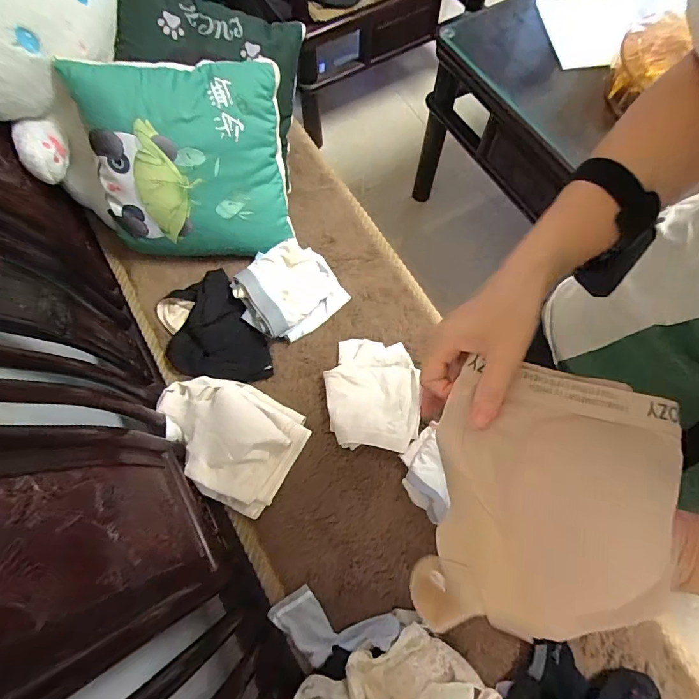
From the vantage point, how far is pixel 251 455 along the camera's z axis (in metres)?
0.68

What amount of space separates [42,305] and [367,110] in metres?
1.37

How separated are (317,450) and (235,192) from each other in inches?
18.78

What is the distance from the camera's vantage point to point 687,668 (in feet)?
2.02

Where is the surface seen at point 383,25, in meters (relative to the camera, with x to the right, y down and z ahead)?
(0.101, -0.955, 1.234)

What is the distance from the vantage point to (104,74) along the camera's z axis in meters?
0.66

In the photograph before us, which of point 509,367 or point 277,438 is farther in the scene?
point 277,438

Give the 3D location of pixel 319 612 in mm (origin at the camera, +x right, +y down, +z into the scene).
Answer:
(-45, 396, 630)

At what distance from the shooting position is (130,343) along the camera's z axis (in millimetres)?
771

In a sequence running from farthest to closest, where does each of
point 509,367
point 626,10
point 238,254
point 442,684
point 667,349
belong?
point 626,10, point 238,254, point 442,684, point 667,349, point 509,367

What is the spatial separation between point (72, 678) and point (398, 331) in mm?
626

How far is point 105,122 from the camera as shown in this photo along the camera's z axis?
0.67 m

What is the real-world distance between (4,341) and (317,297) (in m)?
0.46

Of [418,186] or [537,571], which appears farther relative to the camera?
[418,186]

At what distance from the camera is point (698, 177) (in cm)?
34.3

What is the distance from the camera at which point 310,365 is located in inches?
30.27

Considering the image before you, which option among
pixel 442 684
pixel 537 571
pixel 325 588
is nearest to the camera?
pixel 537 571

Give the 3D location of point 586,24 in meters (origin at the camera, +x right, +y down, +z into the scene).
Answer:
(0.550, -0.755, 0.972)

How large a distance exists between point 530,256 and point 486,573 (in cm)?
23.6

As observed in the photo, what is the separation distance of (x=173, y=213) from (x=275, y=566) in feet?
2.03

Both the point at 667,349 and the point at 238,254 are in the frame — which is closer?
the point at 667,349

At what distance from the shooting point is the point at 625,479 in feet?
0.97

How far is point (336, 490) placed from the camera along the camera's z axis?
0.70 metres
